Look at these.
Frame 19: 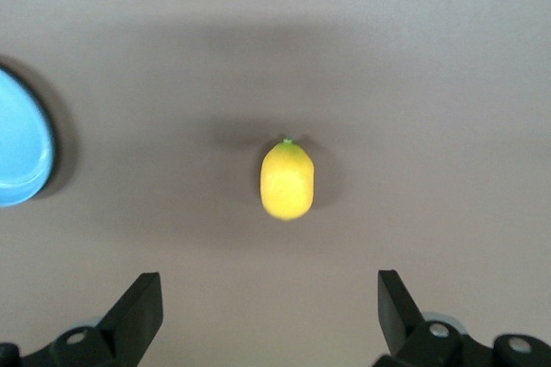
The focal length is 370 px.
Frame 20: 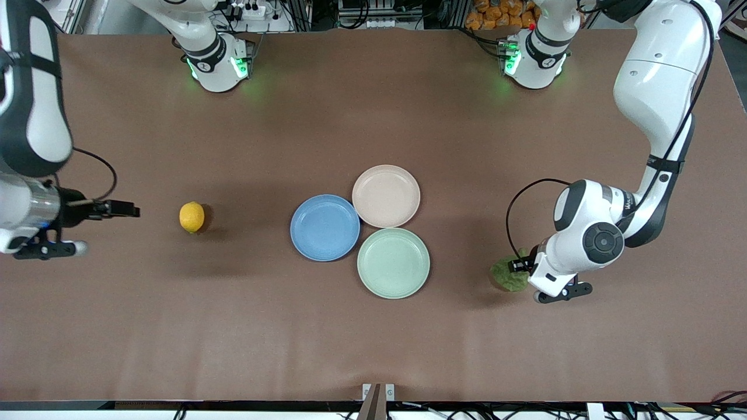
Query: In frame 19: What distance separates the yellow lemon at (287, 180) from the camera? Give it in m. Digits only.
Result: 0.386
